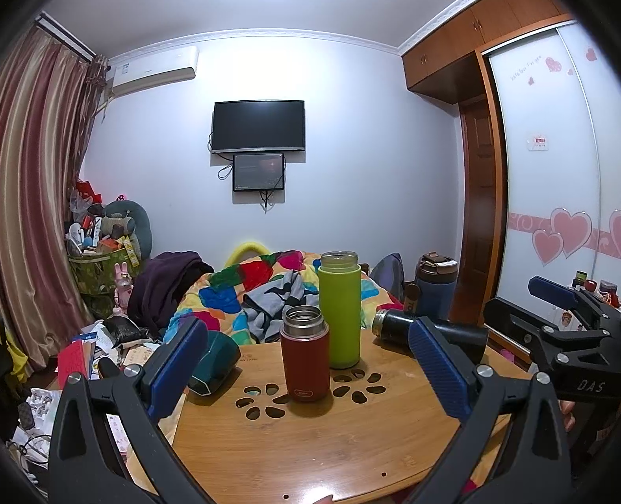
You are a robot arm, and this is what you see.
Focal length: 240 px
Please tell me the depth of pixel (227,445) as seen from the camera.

0.20 m

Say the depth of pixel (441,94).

1.90 m

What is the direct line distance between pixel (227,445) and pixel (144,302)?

0.73 m

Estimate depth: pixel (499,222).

1.21 m

